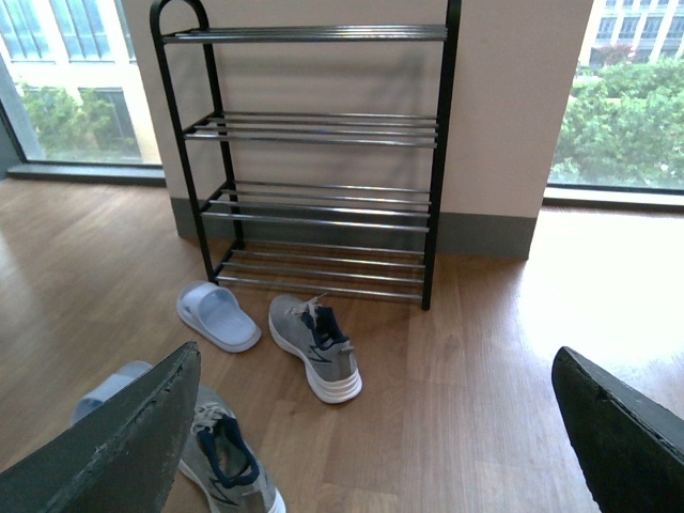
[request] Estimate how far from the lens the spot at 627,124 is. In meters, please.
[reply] Estimated at 1.36 m.
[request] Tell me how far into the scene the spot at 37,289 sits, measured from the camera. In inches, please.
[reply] About 41 in from the camera.
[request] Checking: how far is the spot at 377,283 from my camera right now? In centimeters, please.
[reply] The camera is 105 cm from the spot at 377,283.
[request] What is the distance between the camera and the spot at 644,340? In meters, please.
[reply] It's about 0.86 m away.
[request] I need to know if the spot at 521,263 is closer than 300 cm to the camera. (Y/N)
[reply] Y
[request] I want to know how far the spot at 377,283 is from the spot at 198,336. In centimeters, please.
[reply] I'd say 43 cm.
